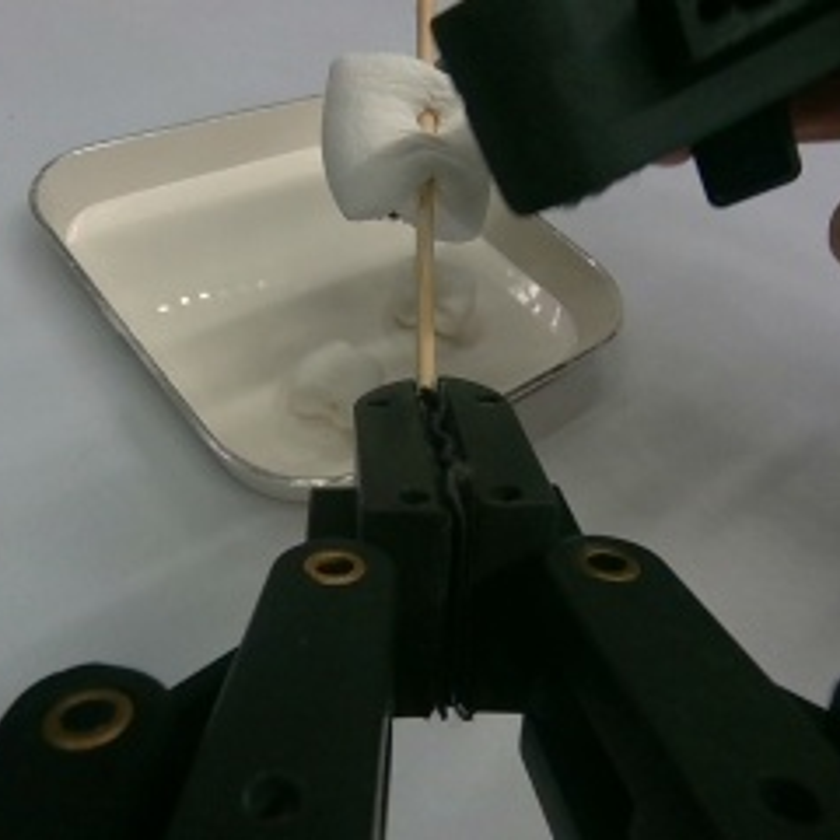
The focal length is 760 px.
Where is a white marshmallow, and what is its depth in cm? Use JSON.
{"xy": [386, 155], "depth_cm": 14.5}
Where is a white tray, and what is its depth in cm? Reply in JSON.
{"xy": [232, 274], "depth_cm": 24.6}
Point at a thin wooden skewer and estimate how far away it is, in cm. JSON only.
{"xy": [428, 201], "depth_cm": 15.7}
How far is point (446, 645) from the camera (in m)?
0.081
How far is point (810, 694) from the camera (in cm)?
19.0
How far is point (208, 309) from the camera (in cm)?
23.4
